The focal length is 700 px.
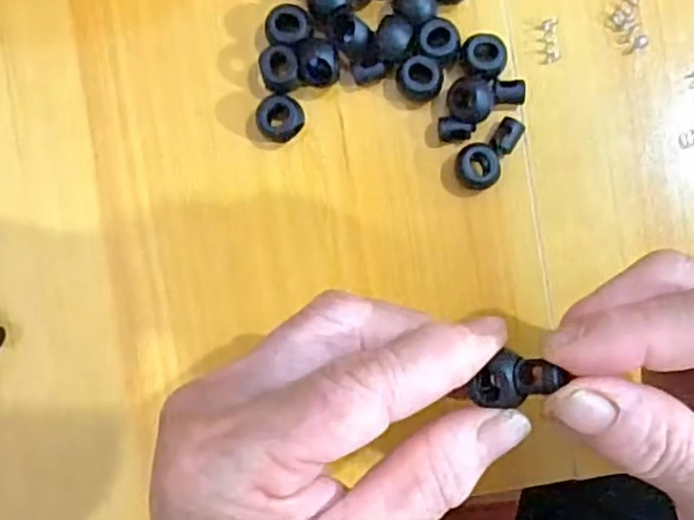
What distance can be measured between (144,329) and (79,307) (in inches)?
1.05

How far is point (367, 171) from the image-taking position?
10.96 inches

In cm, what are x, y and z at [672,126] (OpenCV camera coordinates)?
(13.0, -5.3, 27.1)

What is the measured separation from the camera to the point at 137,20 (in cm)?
28.8

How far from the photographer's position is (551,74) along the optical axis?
0.903 ft

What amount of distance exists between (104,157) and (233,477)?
0.563 feet

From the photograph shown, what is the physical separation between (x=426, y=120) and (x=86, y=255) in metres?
0.14

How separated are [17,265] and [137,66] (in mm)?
90

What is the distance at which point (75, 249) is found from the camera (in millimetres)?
286

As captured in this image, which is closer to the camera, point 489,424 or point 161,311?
point 489,424

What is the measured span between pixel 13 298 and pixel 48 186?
0.149ft

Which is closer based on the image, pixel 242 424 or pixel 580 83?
pixel 242 424

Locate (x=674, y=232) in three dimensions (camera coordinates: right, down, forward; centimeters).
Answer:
(13.2, -1.1, 27.0)

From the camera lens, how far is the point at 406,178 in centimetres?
27.7

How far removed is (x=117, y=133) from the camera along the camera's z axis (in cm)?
28.6

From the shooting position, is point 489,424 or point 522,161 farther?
point 522,161

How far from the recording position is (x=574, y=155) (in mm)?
275

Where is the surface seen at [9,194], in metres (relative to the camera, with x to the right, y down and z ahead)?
(-0.128, -0.025, 0.289)

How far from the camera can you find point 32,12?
291mm

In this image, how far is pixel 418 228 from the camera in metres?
0.28

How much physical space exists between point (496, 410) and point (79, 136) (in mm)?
197
